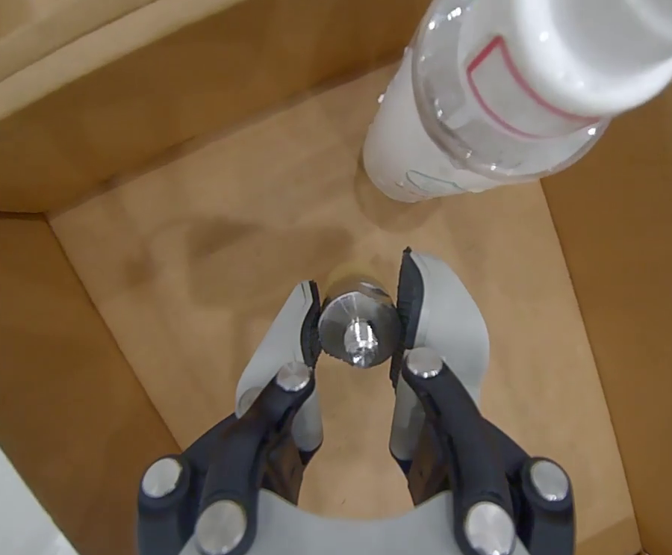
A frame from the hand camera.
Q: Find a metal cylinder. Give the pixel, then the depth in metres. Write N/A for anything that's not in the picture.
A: (358,340), 0.102 meters
